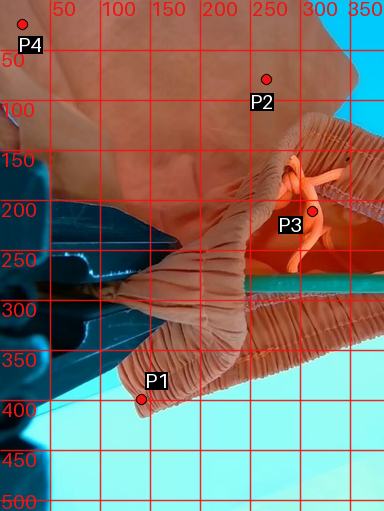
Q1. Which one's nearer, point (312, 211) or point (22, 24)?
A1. point (312, 211)

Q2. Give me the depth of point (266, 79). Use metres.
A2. about 0.191 metres

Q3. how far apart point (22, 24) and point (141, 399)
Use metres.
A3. about 0.184 metres

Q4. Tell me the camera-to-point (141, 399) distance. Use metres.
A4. about 0.119 metres

